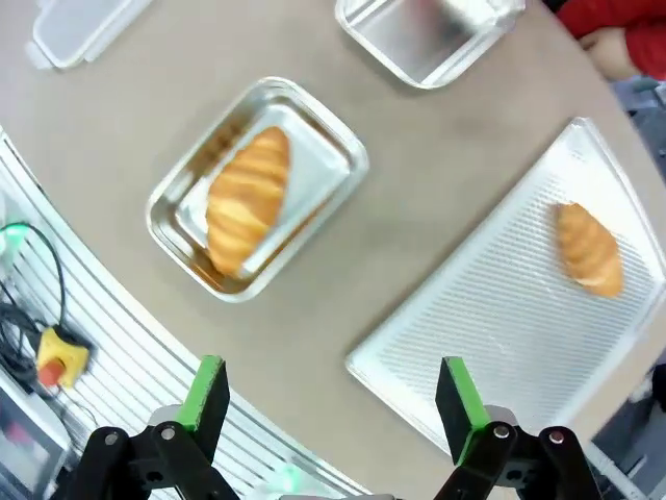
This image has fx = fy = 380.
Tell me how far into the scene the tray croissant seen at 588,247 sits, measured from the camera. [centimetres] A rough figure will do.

~35 centimetres.

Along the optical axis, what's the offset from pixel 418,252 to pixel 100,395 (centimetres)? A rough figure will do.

~15 centimetres.

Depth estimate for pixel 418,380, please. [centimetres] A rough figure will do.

~40 centimetres.

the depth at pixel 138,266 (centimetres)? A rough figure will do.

~37 centimetres.

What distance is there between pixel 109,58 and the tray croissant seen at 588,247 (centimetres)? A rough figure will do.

~58 centimetres.

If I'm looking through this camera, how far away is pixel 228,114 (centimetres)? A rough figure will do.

~30 centimetres.

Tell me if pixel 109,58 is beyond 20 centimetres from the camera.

Yes.

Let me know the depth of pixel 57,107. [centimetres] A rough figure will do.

~34 centimetres.

